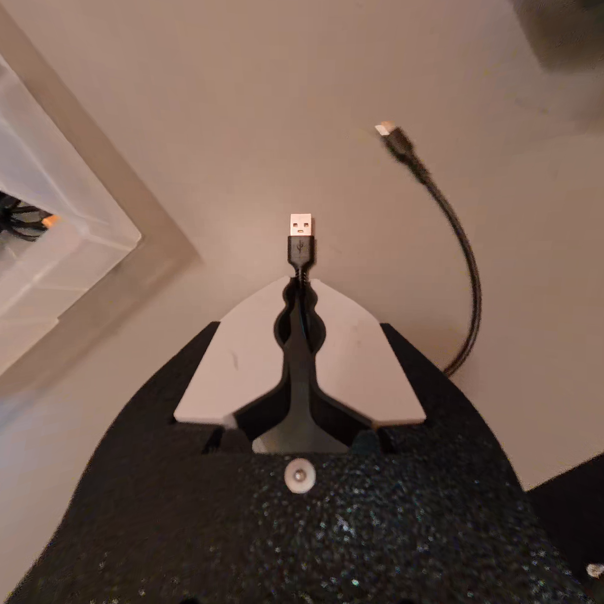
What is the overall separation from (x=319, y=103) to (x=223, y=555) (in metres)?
0.186

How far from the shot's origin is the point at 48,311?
0.130m

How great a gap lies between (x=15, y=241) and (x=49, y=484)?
16.1 centimetres

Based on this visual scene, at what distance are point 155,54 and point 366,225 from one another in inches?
6.44

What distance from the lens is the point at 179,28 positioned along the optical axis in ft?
0.494

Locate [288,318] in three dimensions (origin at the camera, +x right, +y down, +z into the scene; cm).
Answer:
(-0.6, 0.7, 10.2)

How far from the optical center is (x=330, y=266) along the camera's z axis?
14.6 cm

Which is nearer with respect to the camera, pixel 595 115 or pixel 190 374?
pixel 190 374

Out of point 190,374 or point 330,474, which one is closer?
point 330,474

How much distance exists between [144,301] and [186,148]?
97 millimetres

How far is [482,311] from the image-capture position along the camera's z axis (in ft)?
0.452

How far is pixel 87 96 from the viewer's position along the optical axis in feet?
0.517

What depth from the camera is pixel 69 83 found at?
15.9 centimetres

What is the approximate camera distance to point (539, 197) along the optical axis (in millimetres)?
133

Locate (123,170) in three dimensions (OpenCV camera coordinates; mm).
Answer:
(-111, -82, 157)

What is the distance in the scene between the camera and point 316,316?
0.327 feet

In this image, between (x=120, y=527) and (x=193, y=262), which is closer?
(x=120, y=527)
